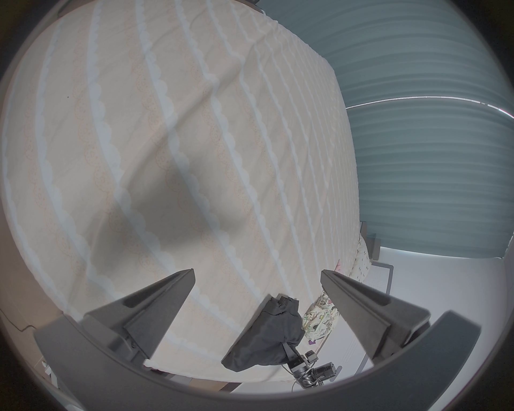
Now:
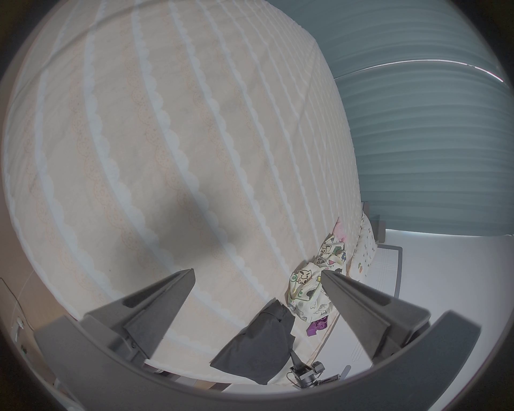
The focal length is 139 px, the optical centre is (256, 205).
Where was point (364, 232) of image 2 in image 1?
[360, 255]
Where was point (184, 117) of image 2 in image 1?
[261, 276]
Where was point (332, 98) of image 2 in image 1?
[346, 146]
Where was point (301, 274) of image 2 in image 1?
[310, 315]
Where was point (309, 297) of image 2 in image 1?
[314, 329]
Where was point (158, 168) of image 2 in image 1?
[251, 308]
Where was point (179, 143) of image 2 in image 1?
[260, 291]
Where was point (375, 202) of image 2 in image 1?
[372, 222]
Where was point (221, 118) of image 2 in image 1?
[279, 260]
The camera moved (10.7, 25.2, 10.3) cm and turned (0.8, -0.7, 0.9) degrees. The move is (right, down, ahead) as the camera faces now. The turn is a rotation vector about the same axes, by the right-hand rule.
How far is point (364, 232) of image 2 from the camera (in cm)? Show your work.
Same point in image 1: (360, 255)
Lens distortion: too large to triangulate
Depth by eye ≈ 96.7 cm
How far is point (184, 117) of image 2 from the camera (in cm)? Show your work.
Same point in image 1: (261, 276)
Lens distortion: too large to triangulate
Depth by eye ≈ 14.6 cm
